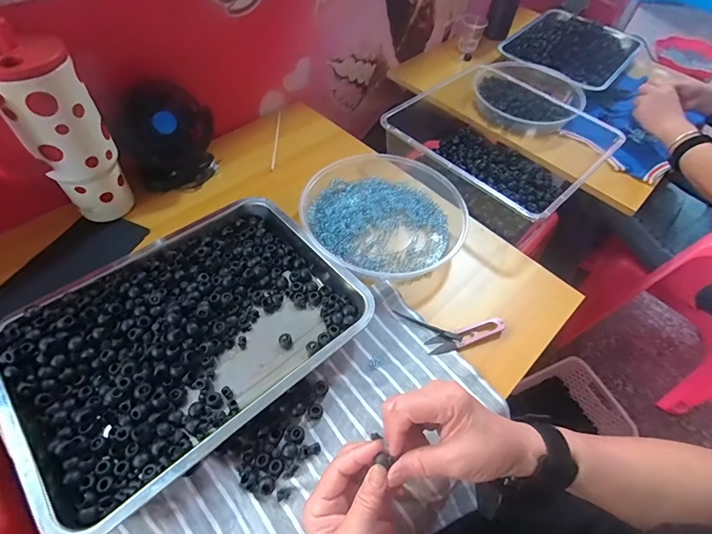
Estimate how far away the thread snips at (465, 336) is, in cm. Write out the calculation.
Edges: (426, 345), (503, 321)
Actual size ~ 9.8 cm
Apparent size = sqrt((503 - 426)**2 + (345 - 321)**2) = 81 px
Focal length ~ 380 px
Depth = focal length * actual size / apparent size = 380 * 9.8 / 81 = 46.0 cm
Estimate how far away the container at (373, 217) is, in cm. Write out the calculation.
Edges: (299, 217), (469, 217)
Actual size ~ 24.2 cm
Apparent size = 469 - 299 = 170 px
Depth = focal length * actual size / apparent size = 380 * 24.2 / 170 = 54.1 cm
